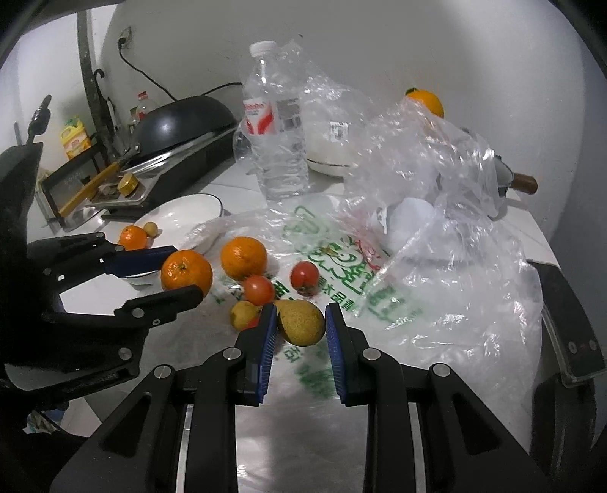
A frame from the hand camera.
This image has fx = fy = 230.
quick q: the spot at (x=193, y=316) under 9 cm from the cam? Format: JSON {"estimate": false}
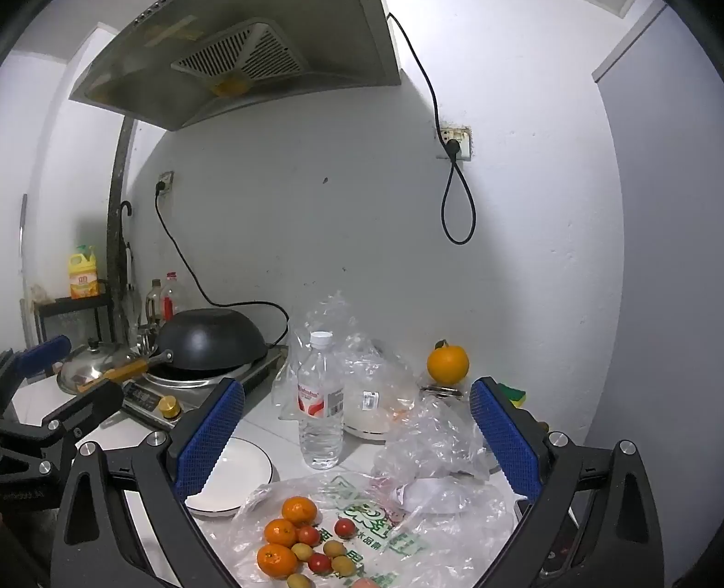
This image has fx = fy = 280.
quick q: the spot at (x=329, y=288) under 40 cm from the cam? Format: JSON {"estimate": false}
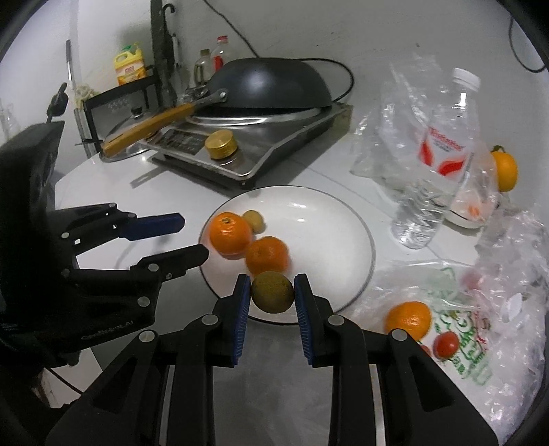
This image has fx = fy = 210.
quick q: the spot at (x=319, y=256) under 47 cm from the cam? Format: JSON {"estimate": true}
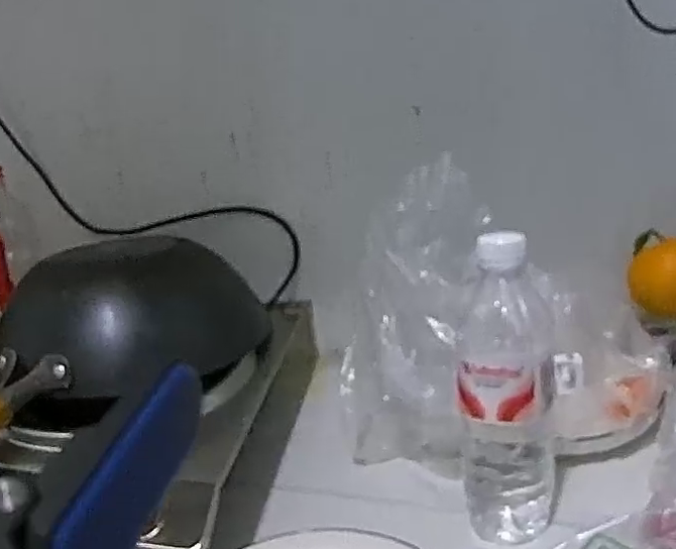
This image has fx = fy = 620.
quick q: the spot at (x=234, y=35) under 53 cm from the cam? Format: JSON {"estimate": false}
